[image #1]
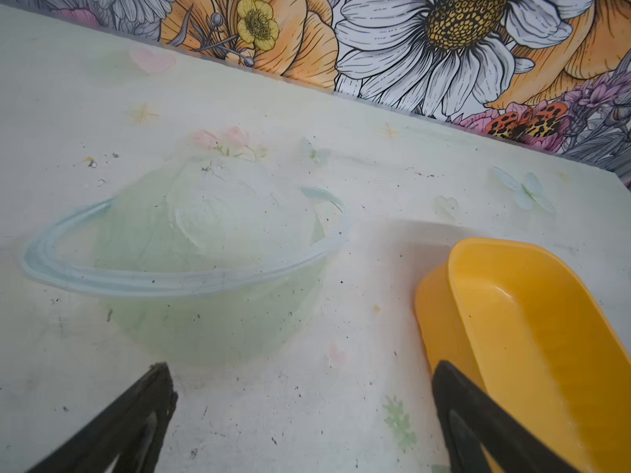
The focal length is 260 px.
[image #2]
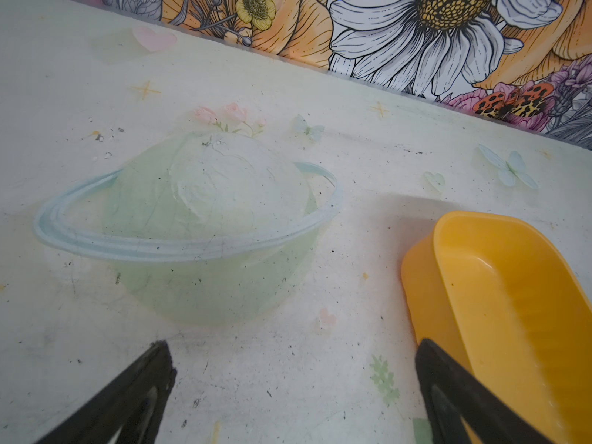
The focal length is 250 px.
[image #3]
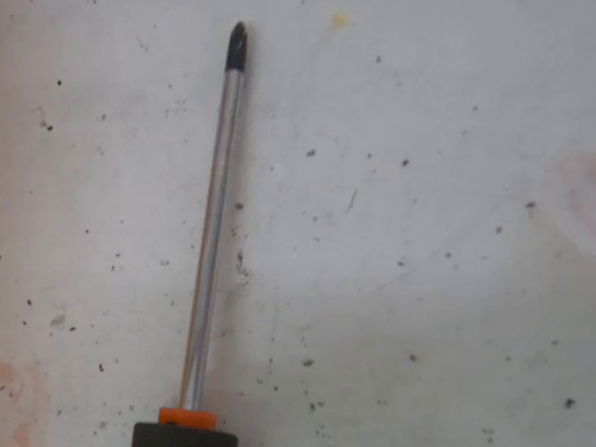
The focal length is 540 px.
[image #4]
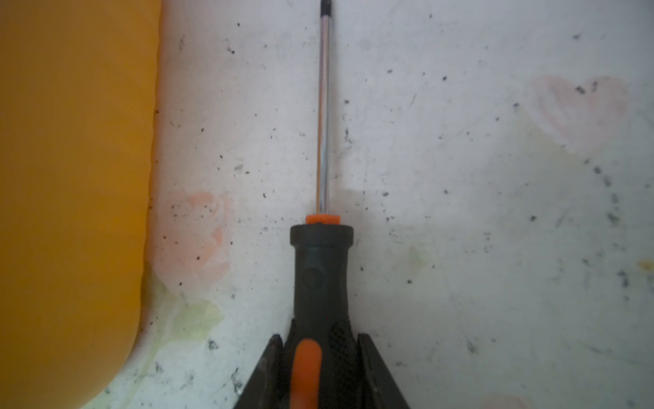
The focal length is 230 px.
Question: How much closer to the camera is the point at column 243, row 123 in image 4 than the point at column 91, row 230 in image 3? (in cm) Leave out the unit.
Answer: 3.4

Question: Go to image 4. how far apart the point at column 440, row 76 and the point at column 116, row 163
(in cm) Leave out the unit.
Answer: 13.9

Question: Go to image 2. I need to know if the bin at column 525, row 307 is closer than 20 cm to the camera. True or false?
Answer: False.

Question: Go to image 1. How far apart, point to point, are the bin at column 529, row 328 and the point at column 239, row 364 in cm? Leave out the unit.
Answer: 30.8

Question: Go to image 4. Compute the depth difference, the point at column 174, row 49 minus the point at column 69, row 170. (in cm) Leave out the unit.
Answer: 4.8

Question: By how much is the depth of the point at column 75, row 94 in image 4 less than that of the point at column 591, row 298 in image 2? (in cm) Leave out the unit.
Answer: 26.7

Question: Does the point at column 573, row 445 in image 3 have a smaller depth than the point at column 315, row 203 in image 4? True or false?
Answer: False.

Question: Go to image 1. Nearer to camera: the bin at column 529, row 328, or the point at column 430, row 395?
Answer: point at column 430, row 395

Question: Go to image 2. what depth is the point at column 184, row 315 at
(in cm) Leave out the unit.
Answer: 19.9

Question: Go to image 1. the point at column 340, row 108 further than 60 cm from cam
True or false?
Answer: False.

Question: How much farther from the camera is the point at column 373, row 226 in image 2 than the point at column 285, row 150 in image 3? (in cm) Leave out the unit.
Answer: 13.9

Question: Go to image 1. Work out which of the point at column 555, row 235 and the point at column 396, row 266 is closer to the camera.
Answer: point at column 396, row 266

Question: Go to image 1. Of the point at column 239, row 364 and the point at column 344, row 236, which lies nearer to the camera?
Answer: point at column 239, row 364

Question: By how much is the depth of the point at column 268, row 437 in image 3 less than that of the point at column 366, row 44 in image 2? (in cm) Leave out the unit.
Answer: 28.1

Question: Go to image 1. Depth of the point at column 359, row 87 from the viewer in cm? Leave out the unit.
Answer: 45.6

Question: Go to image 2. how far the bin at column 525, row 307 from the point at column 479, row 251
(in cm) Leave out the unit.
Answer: 6.9

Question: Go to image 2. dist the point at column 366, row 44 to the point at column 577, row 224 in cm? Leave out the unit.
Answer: 45.3

